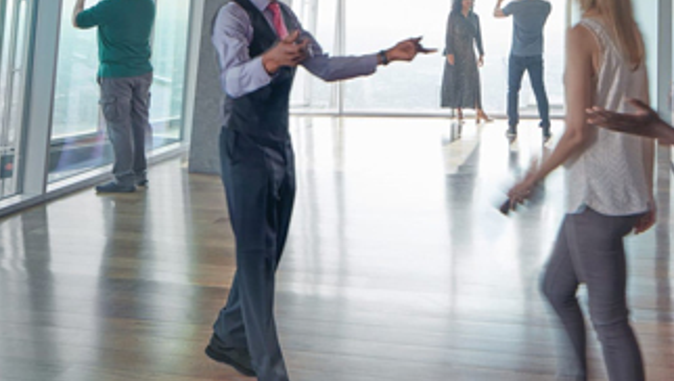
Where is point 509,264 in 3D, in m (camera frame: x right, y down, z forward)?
(0.93, 0.40, 5.59)

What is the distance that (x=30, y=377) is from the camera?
3.77m

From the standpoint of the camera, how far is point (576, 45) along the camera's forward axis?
267 centimetres

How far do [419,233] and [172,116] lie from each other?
4.40 meters

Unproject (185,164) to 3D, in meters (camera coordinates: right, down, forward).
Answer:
(-1.39, -0.24, 9.66)

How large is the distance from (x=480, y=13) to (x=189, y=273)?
8935 millimetres

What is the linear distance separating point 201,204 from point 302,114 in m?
7.57

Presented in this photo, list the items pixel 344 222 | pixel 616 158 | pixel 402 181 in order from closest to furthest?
pixel 616 158 → pixel 344 222 → pixel 402 181

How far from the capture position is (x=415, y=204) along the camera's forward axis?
753cm

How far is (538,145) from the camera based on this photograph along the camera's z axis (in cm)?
1133

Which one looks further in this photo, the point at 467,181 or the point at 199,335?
the point at 467,181

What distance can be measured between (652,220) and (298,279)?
269cm

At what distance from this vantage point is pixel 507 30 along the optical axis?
12.0 metres

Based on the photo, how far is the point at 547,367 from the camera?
3.87 m

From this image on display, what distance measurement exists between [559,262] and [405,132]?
9.71m

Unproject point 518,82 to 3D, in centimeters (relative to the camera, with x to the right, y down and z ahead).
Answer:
(202, -120, 1164)

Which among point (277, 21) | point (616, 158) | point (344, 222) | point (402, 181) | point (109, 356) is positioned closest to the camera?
point (616, 158)

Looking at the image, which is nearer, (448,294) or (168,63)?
(448,294)

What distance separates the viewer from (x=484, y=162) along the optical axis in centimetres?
996

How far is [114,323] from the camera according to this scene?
447 centimetres

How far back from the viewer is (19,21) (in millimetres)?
7149

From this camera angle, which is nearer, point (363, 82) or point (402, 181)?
point (402, 181)

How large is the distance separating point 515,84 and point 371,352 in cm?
809
